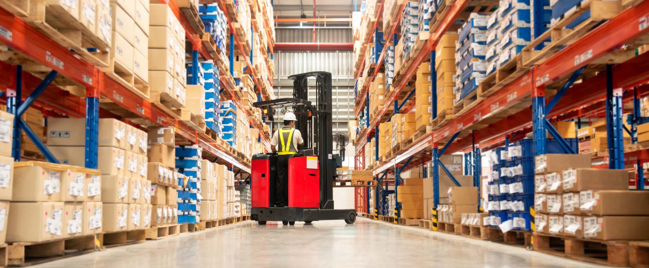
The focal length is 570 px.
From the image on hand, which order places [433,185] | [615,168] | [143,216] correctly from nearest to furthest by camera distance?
[615,168] → [143,216] → [433,185]

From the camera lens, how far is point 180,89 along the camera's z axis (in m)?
7.35

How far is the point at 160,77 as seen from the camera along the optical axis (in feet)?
21.8

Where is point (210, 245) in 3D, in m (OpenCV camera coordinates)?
(-1.12, 1.09, 5.57)

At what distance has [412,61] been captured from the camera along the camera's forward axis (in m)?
9.94

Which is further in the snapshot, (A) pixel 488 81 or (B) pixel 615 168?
(A) pixel 488 81

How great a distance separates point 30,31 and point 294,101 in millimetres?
6161

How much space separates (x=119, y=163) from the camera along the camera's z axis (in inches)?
211

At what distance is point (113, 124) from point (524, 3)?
4.13 meters

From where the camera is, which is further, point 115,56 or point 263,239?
point 263,239

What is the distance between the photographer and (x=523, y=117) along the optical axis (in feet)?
23.3

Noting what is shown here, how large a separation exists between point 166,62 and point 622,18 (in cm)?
477

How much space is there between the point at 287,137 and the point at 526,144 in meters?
5.24

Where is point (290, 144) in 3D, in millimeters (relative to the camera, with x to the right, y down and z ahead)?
(-609, 191, 10125)

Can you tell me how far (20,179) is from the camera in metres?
3.83

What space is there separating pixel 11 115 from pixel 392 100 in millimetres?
9450

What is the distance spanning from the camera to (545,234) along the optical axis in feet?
15.7

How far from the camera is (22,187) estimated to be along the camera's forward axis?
150 inches

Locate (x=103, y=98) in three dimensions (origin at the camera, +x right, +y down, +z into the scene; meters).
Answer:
(-2.20, -0.36, 5.67)

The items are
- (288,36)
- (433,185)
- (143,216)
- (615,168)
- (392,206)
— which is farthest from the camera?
(288,36)

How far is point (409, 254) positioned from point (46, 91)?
147 inches

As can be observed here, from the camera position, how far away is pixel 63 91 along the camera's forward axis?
5.81 meters

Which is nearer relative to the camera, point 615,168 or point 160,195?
point 615,168
